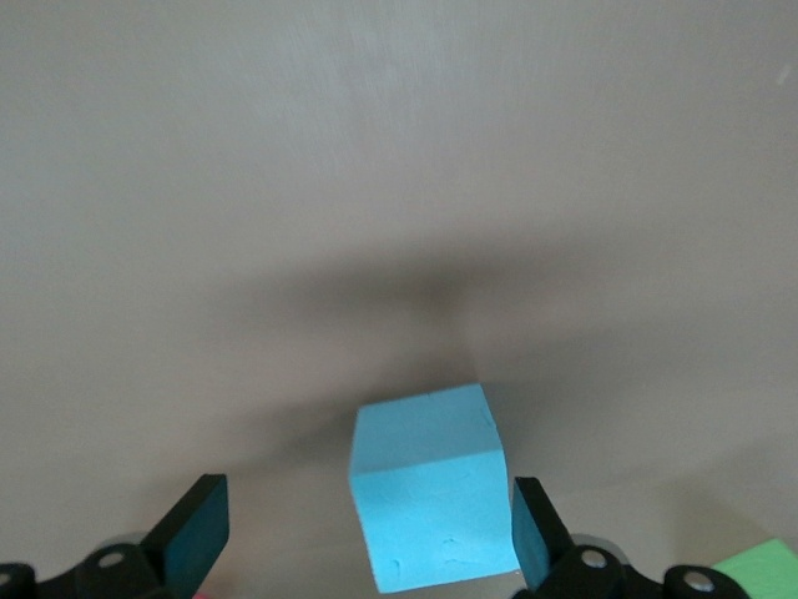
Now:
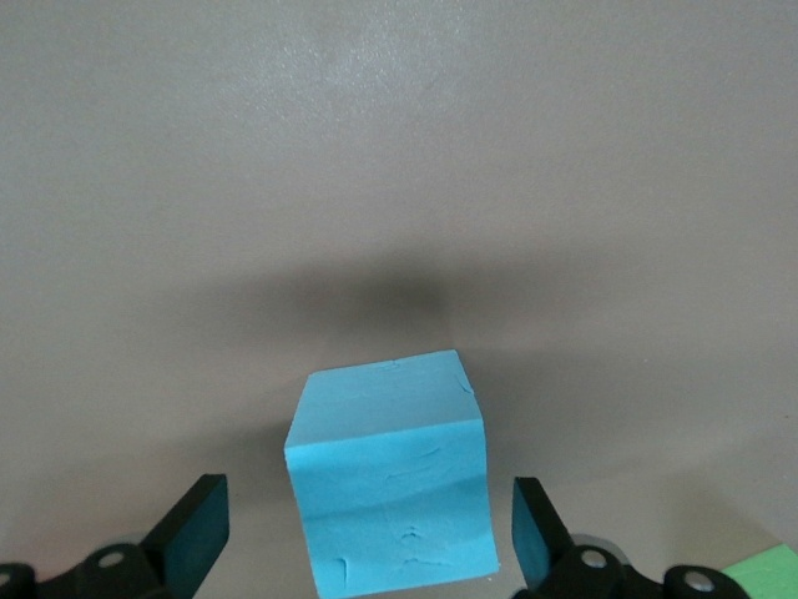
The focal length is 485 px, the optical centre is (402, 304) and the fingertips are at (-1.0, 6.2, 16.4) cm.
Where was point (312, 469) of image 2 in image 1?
[371, 492]
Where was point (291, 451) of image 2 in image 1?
[354, 479]
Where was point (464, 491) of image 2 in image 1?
[491, 506]
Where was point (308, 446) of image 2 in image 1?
[367, 474]
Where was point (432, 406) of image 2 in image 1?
[462, 438]
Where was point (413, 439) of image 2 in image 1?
[448, 467]
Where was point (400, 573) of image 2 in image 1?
[443, 571]
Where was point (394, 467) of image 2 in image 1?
[434, 489]
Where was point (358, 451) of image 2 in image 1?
[406, 477]
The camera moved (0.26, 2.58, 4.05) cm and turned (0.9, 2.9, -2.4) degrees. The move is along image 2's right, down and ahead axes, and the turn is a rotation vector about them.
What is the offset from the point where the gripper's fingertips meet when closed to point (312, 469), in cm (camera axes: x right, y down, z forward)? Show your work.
Match in image 1: (371, 492)
Lens distortion: small
Corrected for the turn = (371, 492) rotated by (-0.9, -2.9, 2.4) degrees = (338, 500)
Disparity in y = 500 - 469 = 31 px
Pixels from centre = 500 - 304 = 196 px
Depth = (focal length · move down - pixels from centre · move ahead) / disparity = (485 · 2.58 - 196 · 4.05) / 31 = (1251.3 - 793.8) / 31 = 457.5 / 31 = 14.8 cm
Right of the camera = (x - centre x) · depth / focal length = (312 - 402) · 14.8 / 485 = -2.7 cm
Down from the camera = (y - centre y) · depth / focal length = (469 - 304) · 14.8 / 485 = 5.0 cm
Offset = (right, down, depth) - fingertips = (-2.7, 5.0, 14.8) - (-1.0, 6.2, 16.4) = (-1.7, -1.2, -1.6) cm
Between the fingers? maybe
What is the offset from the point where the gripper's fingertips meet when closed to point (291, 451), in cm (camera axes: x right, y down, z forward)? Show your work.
Match in image 1: (354, 479)
Lens distortion: small
Corrected for the turn = (354, 479) rotated by (-0.9, -2.9, 2.4) degrees = (321, 486)
Disparity in y = 486 - 451 = 35 px
Pixels from centre = 486 - 304 = 182 px
Depth = (focal length · move down - pixels from centre · move ahead) / disparity = (485 · 2.58 - 182 · 4.05) / 35 = (1251.3 - 737.1) / 35 = 514.2 / 35 = 14.7 cm
Right of the camera = (x - centre x) · depth / focal length = (291 - 402) · 14.7 / 485 = -3.4 cm
Down from the camera = (y - centre y) · depth / focal length = (451 - 304) · 14.7 / 485 = 4.5 cm
Offset = (right, down, depth) - fingertips = (-3.4, 4.5, 14.7) - (-1.0, 6.2, 16.4) = (-2.4, -1.7, -1.7) cm
Between the fingers? no
